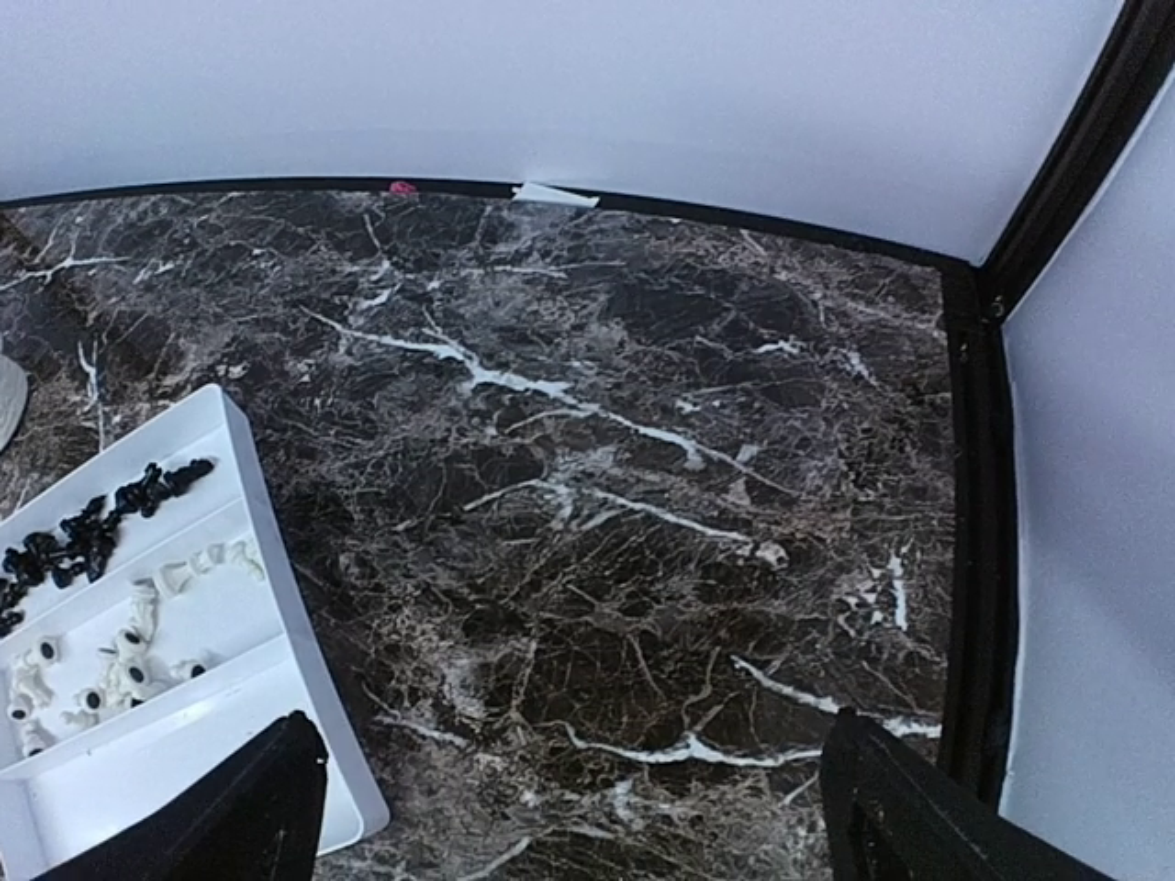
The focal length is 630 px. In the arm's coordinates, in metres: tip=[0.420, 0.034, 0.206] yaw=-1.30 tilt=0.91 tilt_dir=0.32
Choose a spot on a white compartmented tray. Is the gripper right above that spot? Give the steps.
White compartmented tray: at (239, 619)
Going straight down, the gripper lands at: (601, 743)
Offset right in the picture ≈ -0.197 m
Offset up in the picture ≈ 0.053 m
Picture right, in the arm's axes = (cos(yaw), sin(yaw)) = (cos(-1.30), sin(-1.30)) = (0.267, -0.964)
Picture up, in the arm's axes = (-sin(yaw), cos(yaw)) = (0.964, 0.267)
Move = offset right × picture right + offset up × picture up = -0.197 × (0.267, -0.964) + 0.053 × (0.964, 0.267) = (-0.002, 0.204) m
New position = tip + move = (0.420, 0.034) + (-0.002, 0.204) = (0.418, 0.238) m
Length of the move = √((-0.002)² + 0.204²) = 0.204 m
Lined up (within 0.02 m)? 0.204 ≥ 0.02, so no
